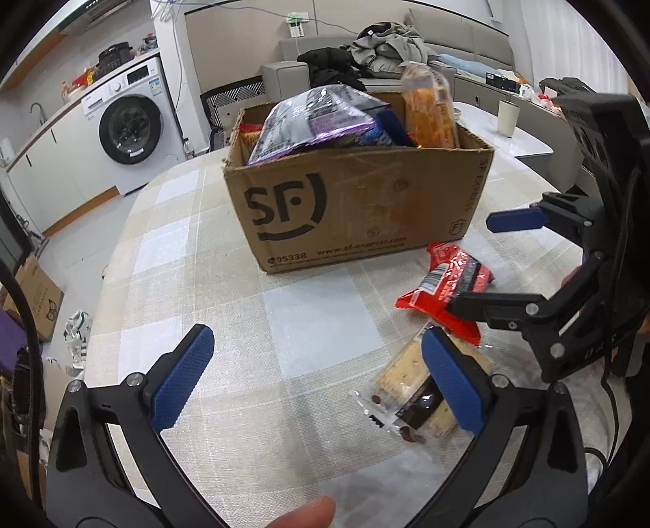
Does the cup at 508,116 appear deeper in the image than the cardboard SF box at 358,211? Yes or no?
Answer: Yes
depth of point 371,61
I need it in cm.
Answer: Somewhere near 167.2cm.
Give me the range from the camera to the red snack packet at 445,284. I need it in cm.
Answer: About 19.3cm from the camera.
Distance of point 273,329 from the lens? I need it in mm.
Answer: About 211mm from the camera.
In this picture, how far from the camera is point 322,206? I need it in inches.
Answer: Depth: 8.1in.
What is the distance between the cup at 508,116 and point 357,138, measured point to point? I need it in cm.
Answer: That's roughly 111.7cm.
